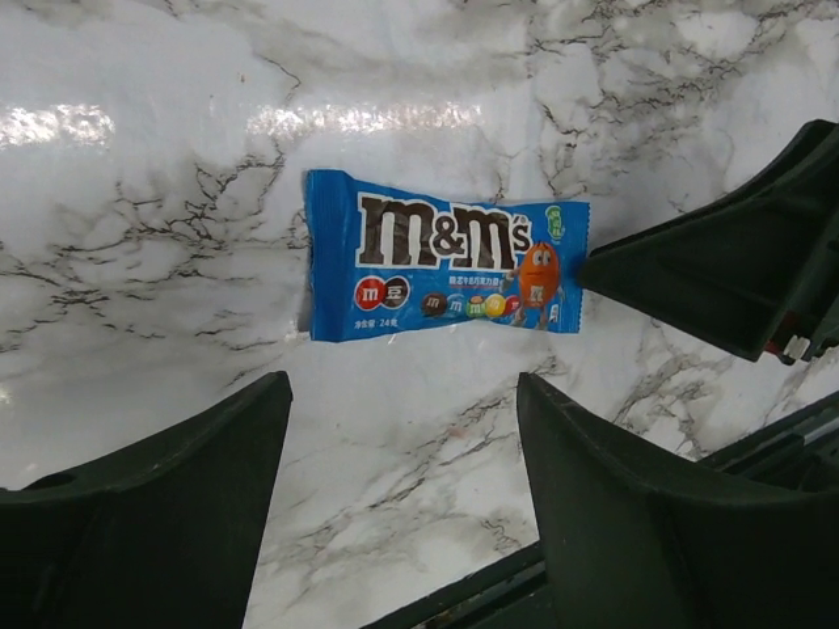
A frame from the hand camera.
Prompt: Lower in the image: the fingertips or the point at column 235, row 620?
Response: the point at column 235, row 620

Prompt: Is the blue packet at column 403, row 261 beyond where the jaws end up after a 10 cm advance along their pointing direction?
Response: no

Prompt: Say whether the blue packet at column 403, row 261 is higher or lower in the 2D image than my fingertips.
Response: higher

